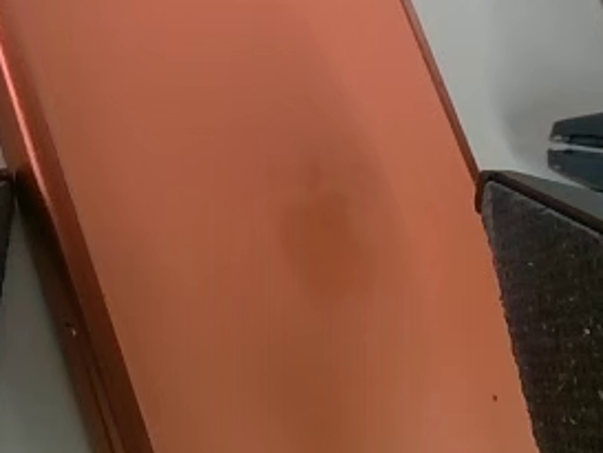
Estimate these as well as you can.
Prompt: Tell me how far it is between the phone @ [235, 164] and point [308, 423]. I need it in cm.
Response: 3.3 cm.

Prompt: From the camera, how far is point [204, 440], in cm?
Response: 9.9 cm.

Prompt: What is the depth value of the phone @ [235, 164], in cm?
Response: 11.1 cm.

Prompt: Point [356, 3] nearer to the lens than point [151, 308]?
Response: No.

